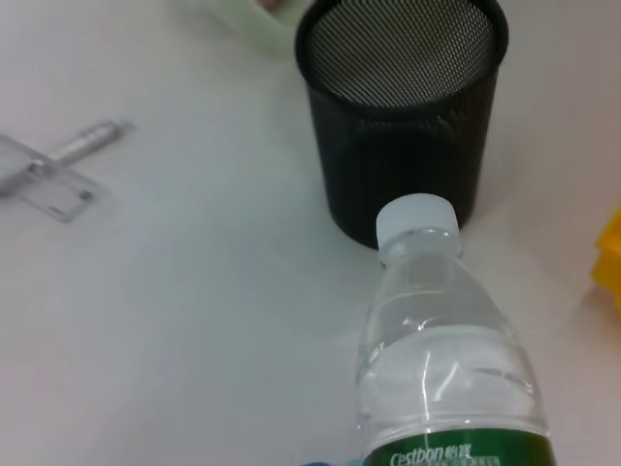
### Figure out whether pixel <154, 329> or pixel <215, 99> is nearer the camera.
Pixel <154, 329>

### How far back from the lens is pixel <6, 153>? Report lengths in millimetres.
About 365 mm

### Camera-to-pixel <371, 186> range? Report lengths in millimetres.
About 257 mm

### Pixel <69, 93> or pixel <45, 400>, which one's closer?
Pixel <45, 400>

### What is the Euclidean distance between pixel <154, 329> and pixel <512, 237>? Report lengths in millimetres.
About 185 mm

